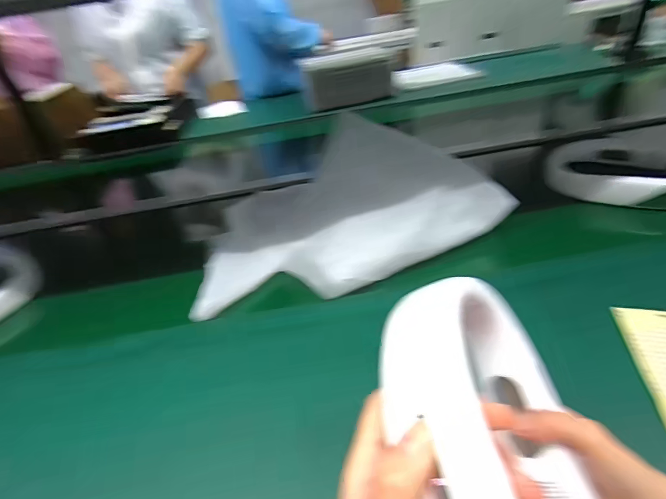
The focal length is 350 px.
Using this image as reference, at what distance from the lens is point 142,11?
4.609 ft

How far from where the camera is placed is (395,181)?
56.4 centimetres

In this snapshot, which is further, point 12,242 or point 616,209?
point 12,242

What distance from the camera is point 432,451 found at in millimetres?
147

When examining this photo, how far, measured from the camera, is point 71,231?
5.422ft

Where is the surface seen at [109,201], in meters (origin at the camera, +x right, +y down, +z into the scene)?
(-1.099, -0.238, 1.709)

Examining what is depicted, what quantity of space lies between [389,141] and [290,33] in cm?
103.1

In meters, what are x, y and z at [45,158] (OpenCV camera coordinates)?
(-1.053, -0.335, 1.271)

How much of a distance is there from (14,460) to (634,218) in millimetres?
1134

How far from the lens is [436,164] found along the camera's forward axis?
53.3cm

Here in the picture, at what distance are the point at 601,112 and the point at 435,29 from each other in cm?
85.2

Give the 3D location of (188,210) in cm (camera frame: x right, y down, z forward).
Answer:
(-82.8, -22.3, 198.2)

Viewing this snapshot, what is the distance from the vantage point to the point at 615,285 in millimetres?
608

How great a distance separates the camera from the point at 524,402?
261 mm

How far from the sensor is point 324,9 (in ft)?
7.519

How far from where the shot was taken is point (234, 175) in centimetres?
201.5

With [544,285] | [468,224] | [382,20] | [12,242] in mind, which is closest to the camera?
[468,224]

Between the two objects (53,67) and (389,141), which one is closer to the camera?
(389,141)

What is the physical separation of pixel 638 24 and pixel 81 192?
7.626 feet

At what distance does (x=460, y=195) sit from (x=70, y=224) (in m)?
1.808

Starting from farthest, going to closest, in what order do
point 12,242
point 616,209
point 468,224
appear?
point 12,242 → point 616,209 → point 468,224

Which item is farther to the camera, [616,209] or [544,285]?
[544,285]

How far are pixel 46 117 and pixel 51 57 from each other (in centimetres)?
72.2
